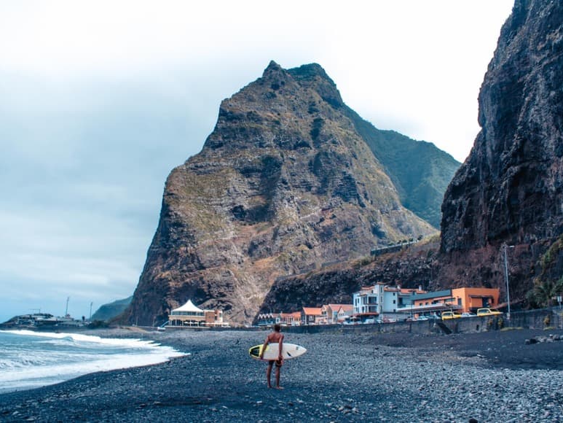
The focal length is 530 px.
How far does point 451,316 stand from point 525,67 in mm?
25152

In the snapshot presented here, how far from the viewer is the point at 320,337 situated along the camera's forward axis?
49.9 m

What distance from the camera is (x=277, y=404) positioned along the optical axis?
37.5 ft

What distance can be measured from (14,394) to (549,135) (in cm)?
4387

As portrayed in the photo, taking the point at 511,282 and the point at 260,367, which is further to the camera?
the point at 511,282

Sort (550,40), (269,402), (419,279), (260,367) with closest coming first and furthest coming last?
(269,402) → (260,367) → (550,40) → (419,279)

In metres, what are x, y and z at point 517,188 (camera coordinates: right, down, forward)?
(21.51, -2.09, 49.06)

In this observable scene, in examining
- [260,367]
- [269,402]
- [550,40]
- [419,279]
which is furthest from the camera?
[419,279]

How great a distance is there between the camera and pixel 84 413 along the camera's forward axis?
1127cm

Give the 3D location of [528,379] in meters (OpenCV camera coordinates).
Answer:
(6.19, 4.21, 13.50)

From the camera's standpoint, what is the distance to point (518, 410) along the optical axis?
32.3ft

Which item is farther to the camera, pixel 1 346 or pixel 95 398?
pixel 1 346

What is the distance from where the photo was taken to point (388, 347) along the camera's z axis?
34.0m

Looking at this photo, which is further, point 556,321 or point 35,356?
point 35,356

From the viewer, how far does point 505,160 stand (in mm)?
51057

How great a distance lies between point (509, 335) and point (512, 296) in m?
20.3

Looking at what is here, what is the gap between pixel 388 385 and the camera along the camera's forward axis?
14.3 metres

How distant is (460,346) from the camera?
27891 millimetres

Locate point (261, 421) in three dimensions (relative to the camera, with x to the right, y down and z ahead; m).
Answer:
(-0.36, 3.82, 9.71)

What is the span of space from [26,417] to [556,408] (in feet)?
34.8

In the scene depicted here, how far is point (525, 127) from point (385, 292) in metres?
30.1

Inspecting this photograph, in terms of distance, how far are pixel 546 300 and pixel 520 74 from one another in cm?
2429

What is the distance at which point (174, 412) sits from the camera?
10618 millimetres
